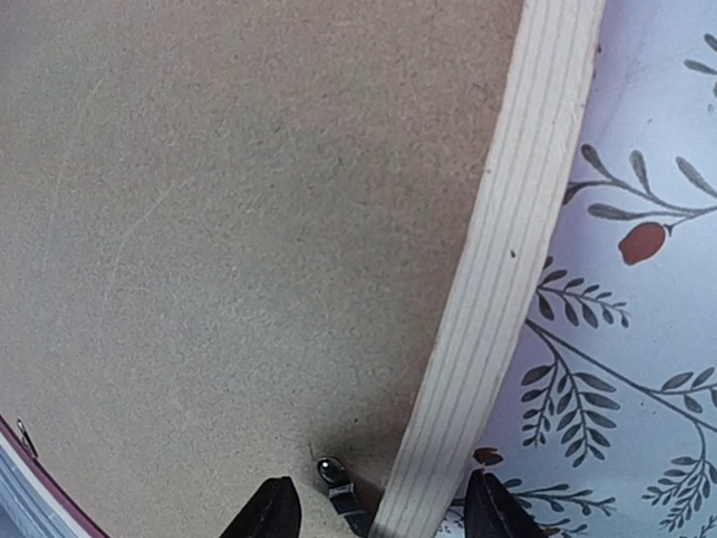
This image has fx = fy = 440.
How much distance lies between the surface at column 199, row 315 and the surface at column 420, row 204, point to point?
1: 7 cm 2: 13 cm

1

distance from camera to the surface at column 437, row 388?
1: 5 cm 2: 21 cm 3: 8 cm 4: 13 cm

3

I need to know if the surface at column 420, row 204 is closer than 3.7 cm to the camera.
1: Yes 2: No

2

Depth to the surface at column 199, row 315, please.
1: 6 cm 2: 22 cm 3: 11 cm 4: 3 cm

3

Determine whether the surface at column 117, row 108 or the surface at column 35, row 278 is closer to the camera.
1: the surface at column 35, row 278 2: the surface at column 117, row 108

2

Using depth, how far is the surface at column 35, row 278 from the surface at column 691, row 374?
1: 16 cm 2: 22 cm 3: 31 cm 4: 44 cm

2

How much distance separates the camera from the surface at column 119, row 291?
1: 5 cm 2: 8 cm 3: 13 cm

3

